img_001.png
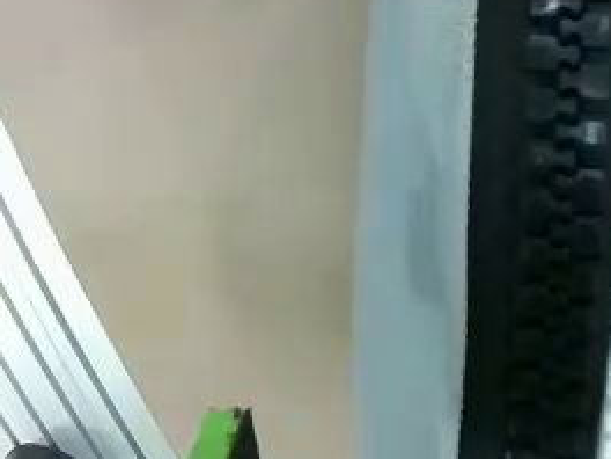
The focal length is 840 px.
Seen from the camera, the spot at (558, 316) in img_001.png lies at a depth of 138 mm.
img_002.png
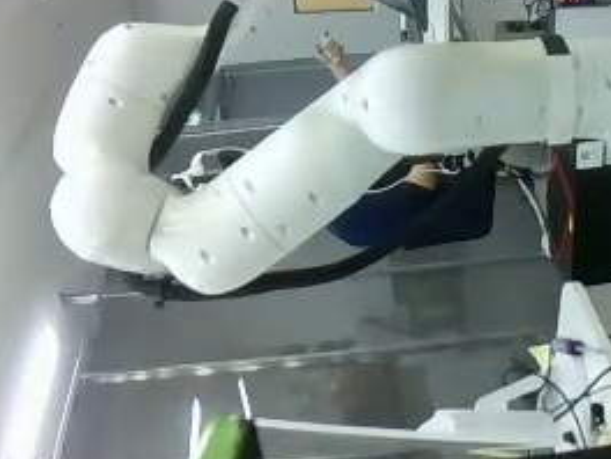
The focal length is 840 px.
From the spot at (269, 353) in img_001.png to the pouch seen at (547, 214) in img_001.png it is 144 mm.
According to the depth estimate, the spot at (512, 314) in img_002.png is 4040 mm from the camera.
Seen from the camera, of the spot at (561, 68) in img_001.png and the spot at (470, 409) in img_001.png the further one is the spot at (470, 409) in img_001.png.
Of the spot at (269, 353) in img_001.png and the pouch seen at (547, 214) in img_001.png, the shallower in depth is the pouch seen at (547, 214) in img_001.png.
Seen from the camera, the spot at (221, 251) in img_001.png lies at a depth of 249 mm.
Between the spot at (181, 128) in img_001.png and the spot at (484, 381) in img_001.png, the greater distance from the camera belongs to the spot at (181, 128) in img_001.png.
